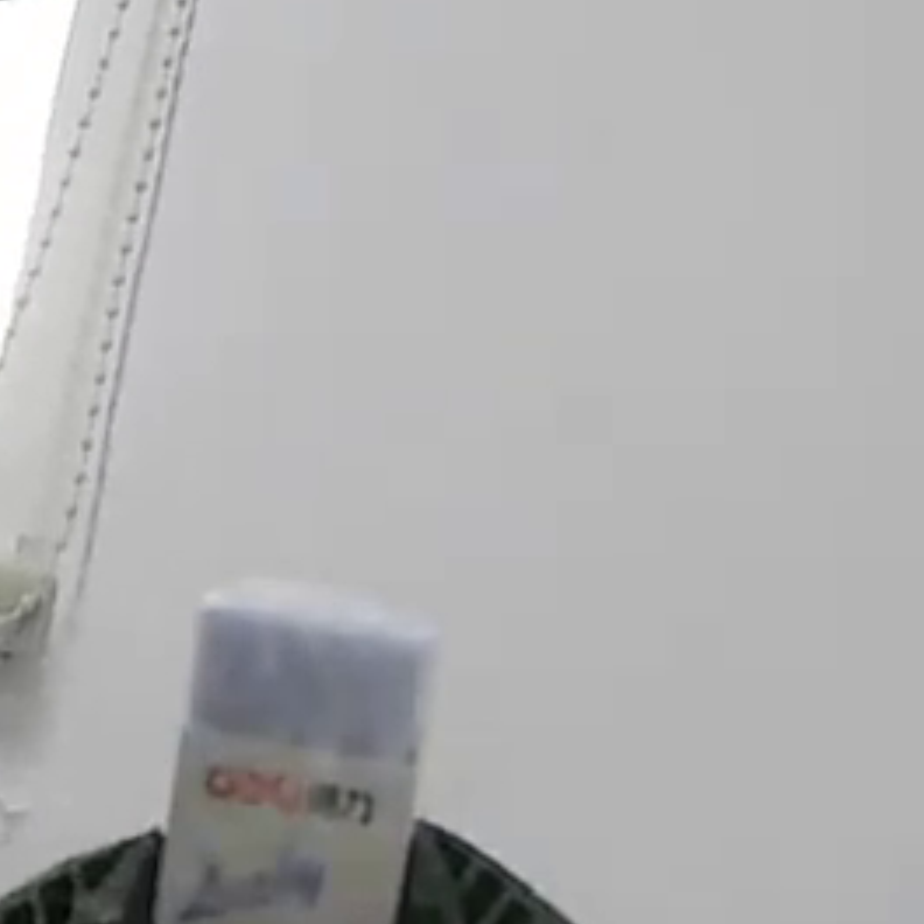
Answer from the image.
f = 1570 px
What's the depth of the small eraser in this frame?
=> ~11.9 cm
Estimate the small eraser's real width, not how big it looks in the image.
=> ~1.2 cm
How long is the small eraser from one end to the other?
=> ~1.8 cm
